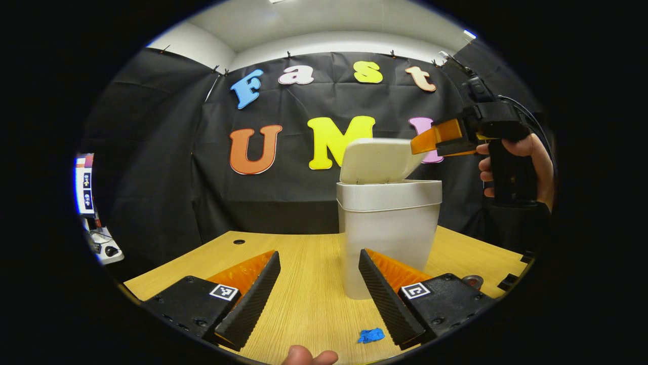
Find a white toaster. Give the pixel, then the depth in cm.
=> I can't tell, because I don't see any white toaster.
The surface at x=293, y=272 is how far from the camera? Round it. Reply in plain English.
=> The camera's distance to the surface at x=293, y=272 comes out to 38 cm.
